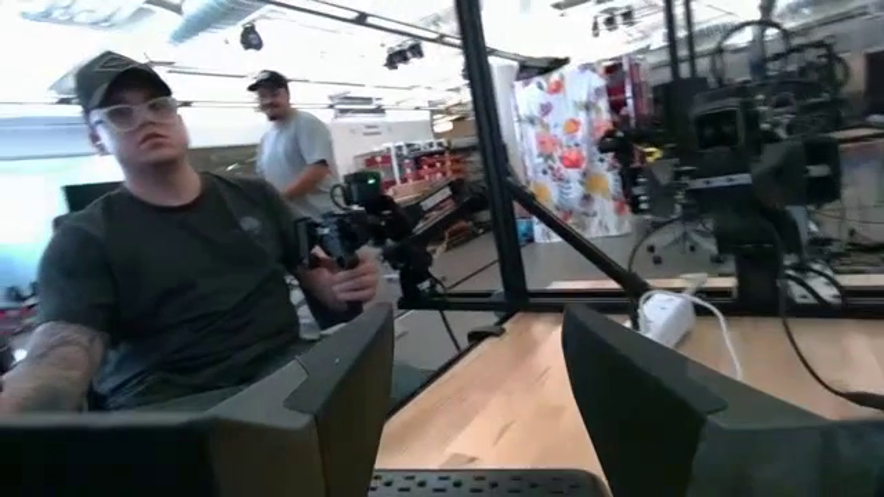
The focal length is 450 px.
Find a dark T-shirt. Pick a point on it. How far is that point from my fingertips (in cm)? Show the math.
Where the fingertips would meet: pixel (483, 320), depth ≈ 10.9 cm
Dark T-shirt: pixel (163, 275), depth ≈ 85.6 cm
Forward = object depth − fingertip depth = 85.6 − 10.9 = 74.7 cm
Right of the fingertips ≈ -54.2 cm
Down from the fingertips ≈ 4.1 cm
Total distance = √(forward² + right² + down²) = √(74.7² + (-54.2)² + 4.1²) = 92.4 cm
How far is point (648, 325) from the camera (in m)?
0.55
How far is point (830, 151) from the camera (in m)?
0.41
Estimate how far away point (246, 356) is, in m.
0.92
